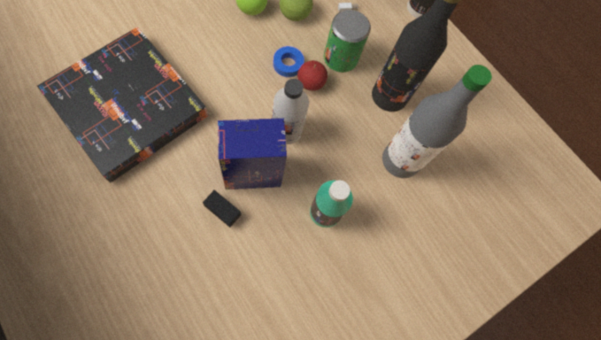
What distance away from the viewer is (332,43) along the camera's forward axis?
0.804 metres

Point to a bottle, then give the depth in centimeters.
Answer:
(417, 50), 67.3 centimeters

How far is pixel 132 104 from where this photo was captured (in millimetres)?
755

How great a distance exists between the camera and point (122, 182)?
2.450ft

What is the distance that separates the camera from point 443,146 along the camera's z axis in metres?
0.665

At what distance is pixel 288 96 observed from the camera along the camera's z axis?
0.667 m

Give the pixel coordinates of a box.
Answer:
[221,208]

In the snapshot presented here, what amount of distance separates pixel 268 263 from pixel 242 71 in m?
0.392

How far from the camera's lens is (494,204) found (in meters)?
0.809

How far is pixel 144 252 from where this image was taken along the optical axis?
2.330ft

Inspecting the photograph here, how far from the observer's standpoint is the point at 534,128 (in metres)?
0.874

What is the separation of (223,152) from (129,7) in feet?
1.594

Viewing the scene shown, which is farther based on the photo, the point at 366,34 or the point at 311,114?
the point at 311,114

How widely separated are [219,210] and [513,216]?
21.50 inches

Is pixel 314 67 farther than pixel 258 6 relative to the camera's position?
No

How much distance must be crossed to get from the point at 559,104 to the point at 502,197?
1.111 m

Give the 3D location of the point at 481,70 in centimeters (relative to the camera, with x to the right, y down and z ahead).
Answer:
(22.8, -12.6, 54.0)

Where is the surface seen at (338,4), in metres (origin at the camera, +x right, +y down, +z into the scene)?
(0.083, -0.365, 0.923)
